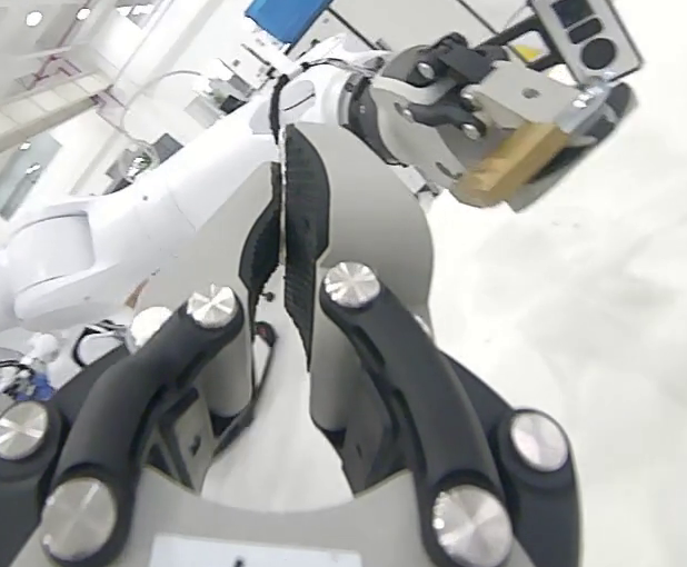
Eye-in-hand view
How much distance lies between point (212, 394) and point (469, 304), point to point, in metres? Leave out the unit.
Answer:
0.448
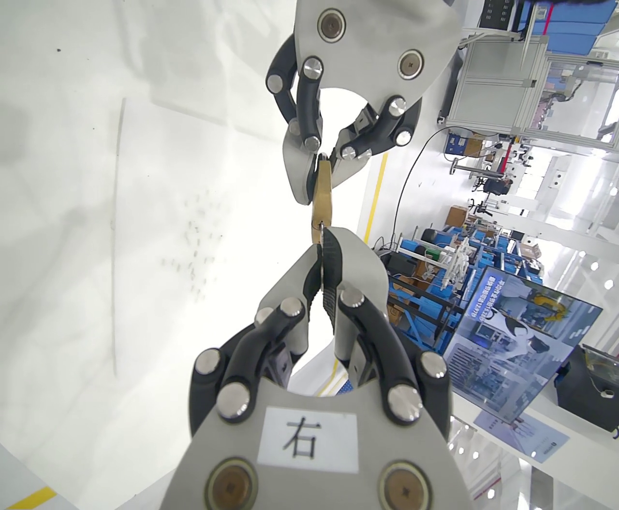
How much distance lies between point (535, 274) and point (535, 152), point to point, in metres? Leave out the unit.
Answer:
3.325
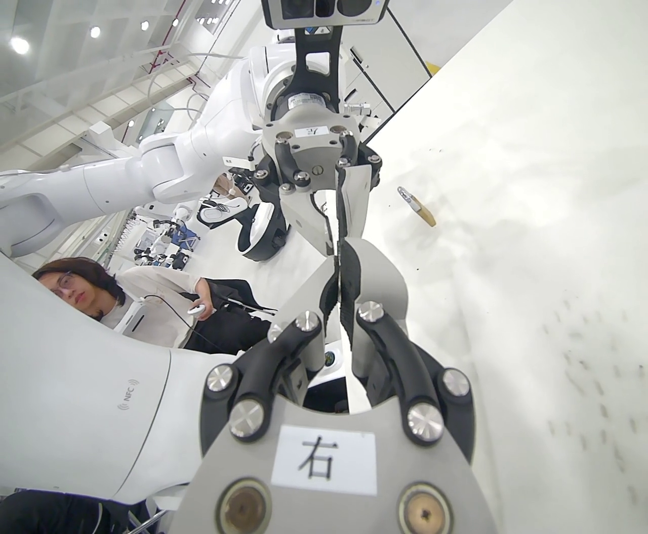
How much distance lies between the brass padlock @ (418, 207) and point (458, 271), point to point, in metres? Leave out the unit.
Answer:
0.093
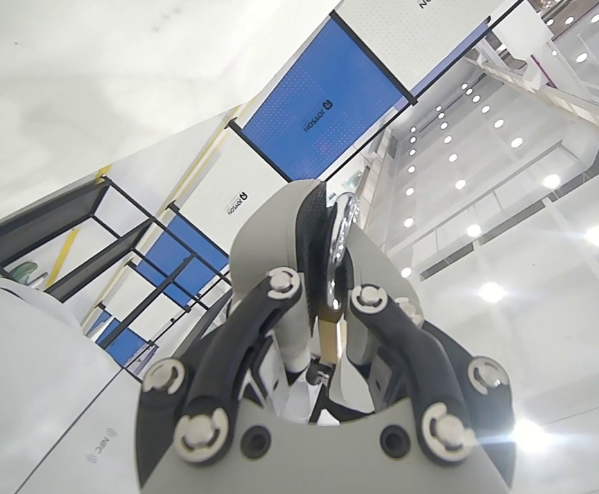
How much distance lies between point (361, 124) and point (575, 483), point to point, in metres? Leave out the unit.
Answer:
6.687
